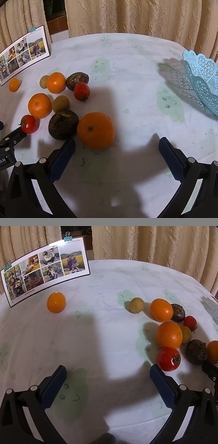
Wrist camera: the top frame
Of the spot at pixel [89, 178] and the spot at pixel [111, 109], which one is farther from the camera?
the spot at pixel [111, 109]
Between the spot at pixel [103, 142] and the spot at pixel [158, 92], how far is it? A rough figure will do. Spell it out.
twelve centimetres
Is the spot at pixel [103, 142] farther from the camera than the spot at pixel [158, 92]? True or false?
false
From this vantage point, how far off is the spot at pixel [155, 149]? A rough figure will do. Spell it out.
ten centimetres
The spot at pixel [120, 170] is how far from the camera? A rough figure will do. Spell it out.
nine centimetres
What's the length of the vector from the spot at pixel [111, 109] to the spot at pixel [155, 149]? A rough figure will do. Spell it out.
eight centimetres
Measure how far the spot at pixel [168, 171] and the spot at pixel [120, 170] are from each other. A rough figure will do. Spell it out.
five centimetres
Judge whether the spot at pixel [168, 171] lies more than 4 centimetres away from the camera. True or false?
true
